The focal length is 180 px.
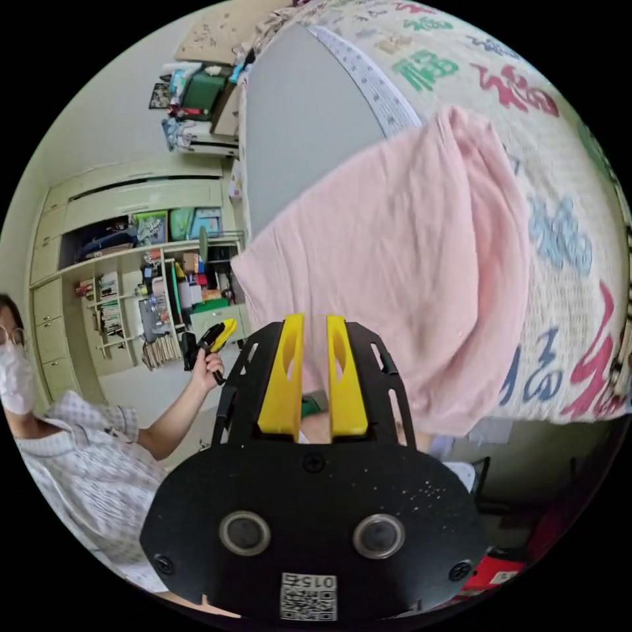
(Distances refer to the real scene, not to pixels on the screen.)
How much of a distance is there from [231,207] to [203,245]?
0.90 metres

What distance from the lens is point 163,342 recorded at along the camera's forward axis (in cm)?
161.1

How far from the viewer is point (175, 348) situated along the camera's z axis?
1.71m

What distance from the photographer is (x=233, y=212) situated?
6.493 ft

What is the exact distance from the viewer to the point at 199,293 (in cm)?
204.7

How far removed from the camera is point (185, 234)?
172.4cm

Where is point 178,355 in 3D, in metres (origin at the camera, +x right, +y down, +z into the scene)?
(-1.617, 0.397, 1.730)

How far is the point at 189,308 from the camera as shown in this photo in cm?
197.8

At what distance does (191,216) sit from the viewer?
1698 mm

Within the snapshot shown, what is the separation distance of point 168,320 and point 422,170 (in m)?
2.47

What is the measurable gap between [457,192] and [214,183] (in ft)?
8.88

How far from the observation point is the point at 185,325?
6.067 feet

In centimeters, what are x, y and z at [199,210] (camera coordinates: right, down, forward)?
(-147.1, -135.2, 175.2)

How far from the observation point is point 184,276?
76.16 inches

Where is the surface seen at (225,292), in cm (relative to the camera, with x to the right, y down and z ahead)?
(-131.1, -38.7, 236.5)
